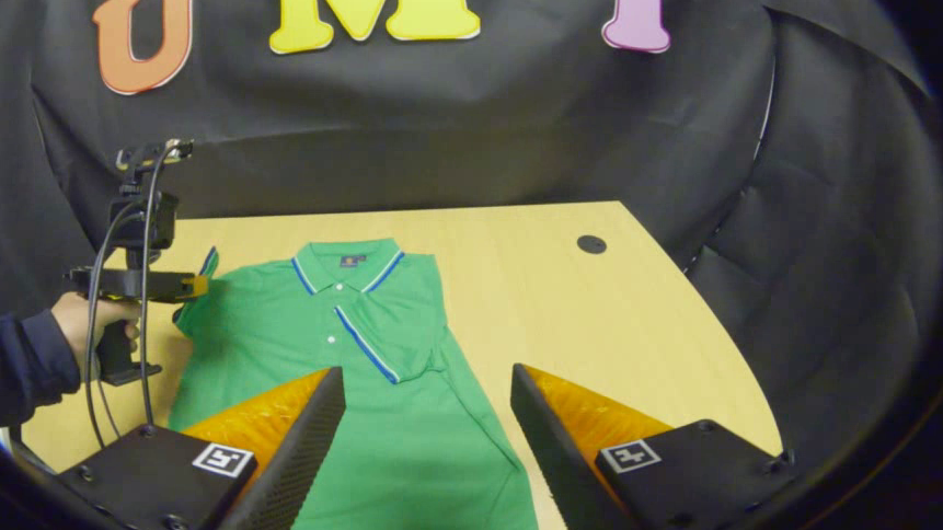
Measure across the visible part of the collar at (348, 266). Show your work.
Actual size: about 16.2 cm
Edges: (295, 270), (396, 264)
Apparent size = sqrt((396 - 295)^2 + (270 - 264)^2) = 101 px
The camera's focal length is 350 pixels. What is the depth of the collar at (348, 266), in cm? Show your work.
Depth = focal length * actual size / apparent size = 350 * 16.2 / 101 = 56.1 cm
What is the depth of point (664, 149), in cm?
60.1
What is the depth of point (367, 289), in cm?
50.0
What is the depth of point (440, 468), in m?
0.262
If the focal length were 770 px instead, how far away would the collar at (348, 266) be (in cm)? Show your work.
Depth = focal length * actual size / apparent size = 770 * 16.2 / 101 = 123.5 cm
